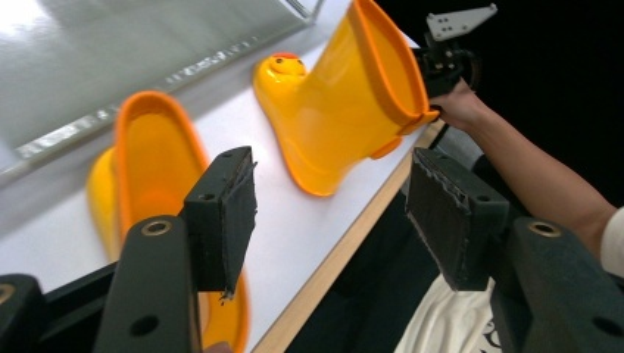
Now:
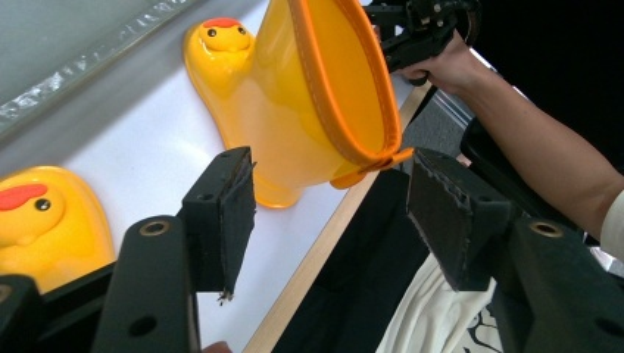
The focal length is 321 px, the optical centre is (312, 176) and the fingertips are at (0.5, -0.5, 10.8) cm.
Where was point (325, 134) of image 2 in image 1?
[378, 102]
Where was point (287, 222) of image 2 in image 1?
[325, 211]
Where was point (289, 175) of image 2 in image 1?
[332, 163]
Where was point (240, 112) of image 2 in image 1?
[295, 117]
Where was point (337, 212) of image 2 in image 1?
[365, 212]
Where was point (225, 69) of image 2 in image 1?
[286, 87]
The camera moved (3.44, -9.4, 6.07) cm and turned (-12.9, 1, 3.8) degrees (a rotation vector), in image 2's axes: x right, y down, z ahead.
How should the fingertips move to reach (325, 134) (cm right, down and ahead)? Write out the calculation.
Match in image 1: (378, 102)
Lens distortion: small
Corrected for the turn = (378, 102) rotated by (12.9, -1, -3.8) degrees = (369, 16)
Shift in y = 16 - 134 = -118 px
Pixels from centre = 16 - 176 = -160 px
Depth = (focal length · move down - pixels from centre · move ahead) / shift = (321 · (-9.4) - (-160) · 6.07) / (-118) = (-3017.4 - (-971.2)) / (-118) = -2046.2 / (-118) = 17.3 cm
Right of the camera = (x - centre x) · depth / focal length = (325 - 312) · 17.3 / 321 = 0.7 cm
Down from the camera = (y - centre y) · depth / focal length = (134 - 176) · 17.3 / 321 = -2.3 cm
Offset = (right, down, depth) - fingertips = (0.7, -2.3, 17.3) - (0.5, -0.5, 10.8) = (0.2, -1.8, 6.5) cm
Between the fingers? no
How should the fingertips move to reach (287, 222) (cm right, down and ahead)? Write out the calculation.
Match in image 1: (325, 211)
Lens distortion: small
Corrected for the turn = (325, 211) rotated by (12.9, -1, -3.8) degrees = (319, 138)
Shift in y = 138 - 222 = -84 px
Pixels from centre = 138 - 176 = -38 px
Depth = (focal length · move down - pixels from centre · move ahead) / shift = (321 · (-9.4) - (-38) · 6.07) / (-84) = (-3017.4 - (-230.66)) / (-84) = -2786.74 / (-84) = 33.2 cm
Right of the camera = (x - centre x) · depth / focal length = (287 - 312) · 33.2 / 321 = -2.6 cm
Down from the camera = (y - centre y) · depth / focal length = (222 - 176) · 33.2 / 321 = 4.8 cm
Offset = (right, down, depth) - fingertips = (-2.6, 4.8, 33.2) - (0.5, -0.5, 10.8) = (-3.1, 5.3, 22.4) cm
Between the fingers? no
